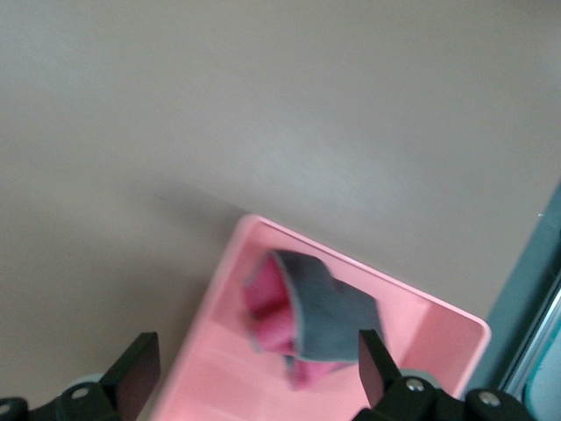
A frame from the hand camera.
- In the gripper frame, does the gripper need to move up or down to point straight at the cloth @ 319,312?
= down
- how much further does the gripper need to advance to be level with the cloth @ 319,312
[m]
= 0.175
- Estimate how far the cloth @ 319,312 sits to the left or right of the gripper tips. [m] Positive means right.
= 0.050
